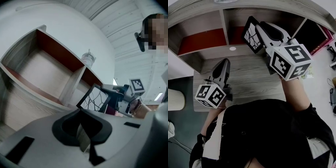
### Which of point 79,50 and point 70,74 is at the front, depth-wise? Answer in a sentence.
Looking at point 79,50 and point 70,74, the camera sits closer to point 70,74.

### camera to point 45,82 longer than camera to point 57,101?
Yes

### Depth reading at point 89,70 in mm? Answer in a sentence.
The distance between the camera and point 89,70 comes out to 255 millimetres.

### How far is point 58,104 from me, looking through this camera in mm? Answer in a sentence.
In this image, the depth of point 58,104 is roughly 145 millimetres.

